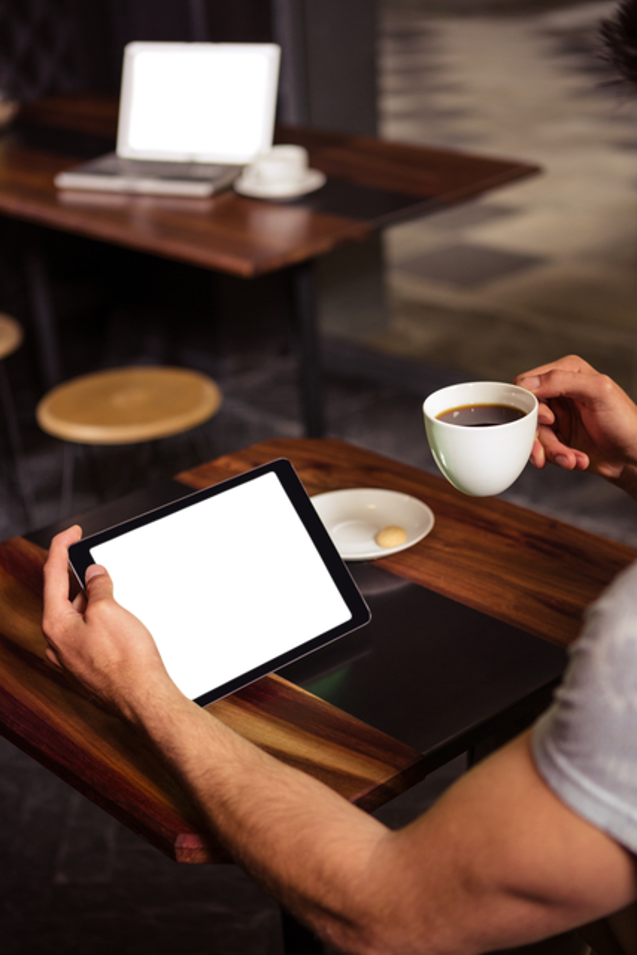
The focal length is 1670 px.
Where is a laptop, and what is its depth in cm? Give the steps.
Position in the image: (187, 118)
Opposite edges: (58, 187), (279, 55)
Size in the image = sqrt((279 - 58)^2 + (187 - 55)^2) = 257 px
Physical size: about 40.7 cm
Distance from the camera = focal length * physical size / size in the image = 1670 * 40.7 / 257 = 264.5 cm
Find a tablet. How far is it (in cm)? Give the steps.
Position in the image: (233, 578)
Opposite edges: (69, 557), (364, 602)
Size in the image = sqrt((364 - 69)^2 + (602 - 557)^2) = 298 px
Physical size: about 25.0 cm
Distance from the camera = focal length * physical size / size in the image = 1670 * 25.0 / 298 = 140.1 cm
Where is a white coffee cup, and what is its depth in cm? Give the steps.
Position in the image: (481, 443)
Opposite edges: (476, 382), (487, 496)
Size in the image = sqrt((487 - 476)^2 + (496 - 382)^2) = 115 px
Physical size: about 9.2 cm
Distance from the camera = focal length * physical size / size in the image = 1670 * 9.2 / 115 = 133.6 cm
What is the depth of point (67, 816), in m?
2.138
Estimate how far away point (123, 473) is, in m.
3.125
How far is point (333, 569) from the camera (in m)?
1.421
